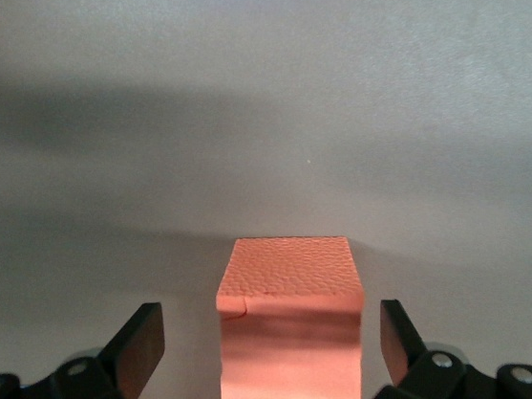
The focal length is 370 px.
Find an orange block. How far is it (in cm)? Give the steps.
Position in the image: (289, 298)
Edges: (221, 318), (360, 318)
Span in pixels = 360 - 221 = 139 px
Real span ≈ 5.4 cm
Distance = focal length · real span / span in pixels = 370 · 5.4 / 139 = 14.4 cm
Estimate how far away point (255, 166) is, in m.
0.193
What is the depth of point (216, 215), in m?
0.198
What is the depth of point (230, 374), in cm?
14.8
